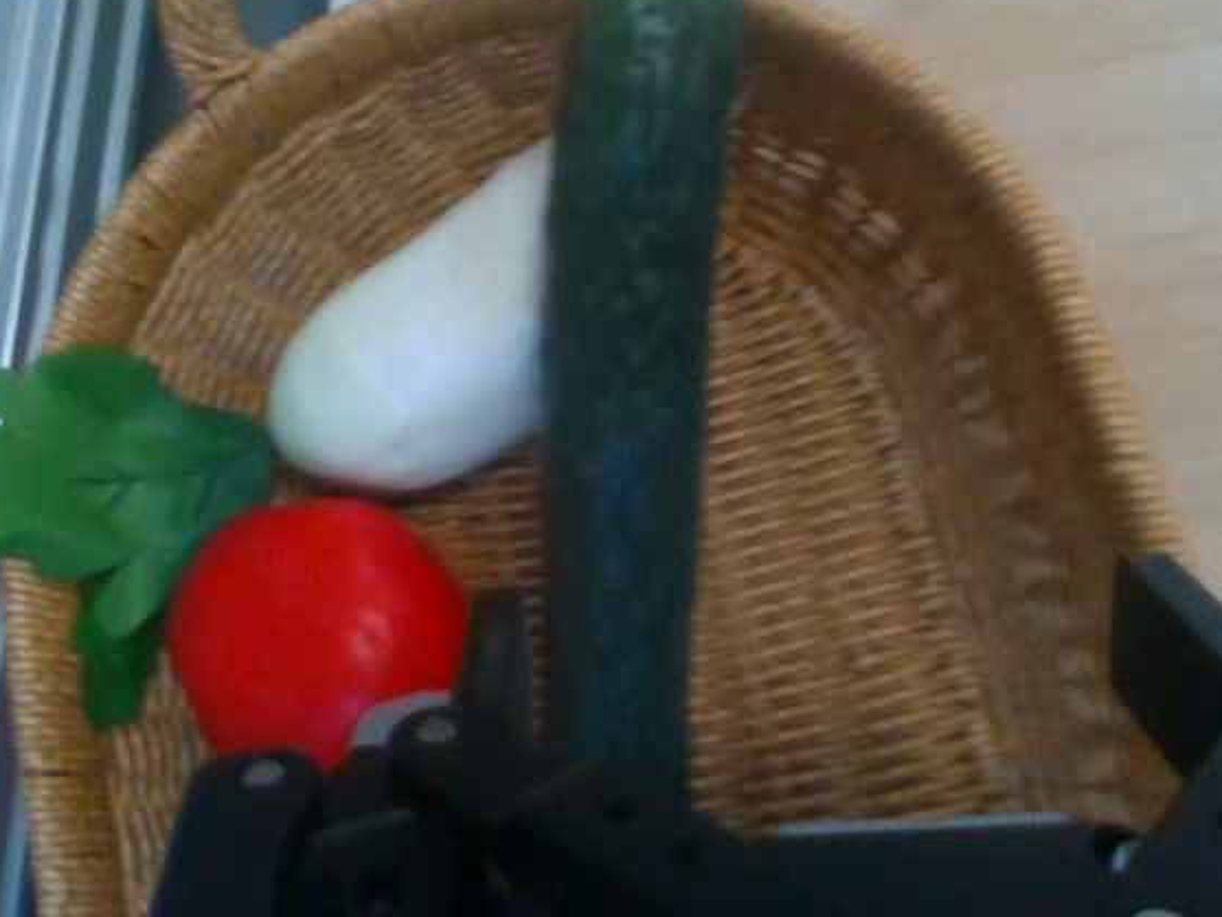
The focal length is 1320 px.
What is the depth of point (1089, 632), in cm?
29.4
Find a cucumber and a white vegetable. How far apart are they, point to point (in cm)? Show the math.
Cucumber: pixel (635, 369), depth ~ 26.6 cm
White vegetable: pixel (426, 349), depth ~ 31.5 cm
Offset across the image ~ 4.7 cm
Depth offset = 31.5 - 26.6 = 4.9 cm
Distance = sqrt(offset across the image**2 + depth offset**2) = sqrt(4.7**2 + 4.9**2) = 6.8 cm
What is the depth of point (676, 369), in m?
0.269
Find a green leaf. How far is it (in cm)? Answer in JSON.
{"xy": [66, 468], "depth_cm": 31.9}
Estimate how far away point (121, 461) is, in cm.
32.9
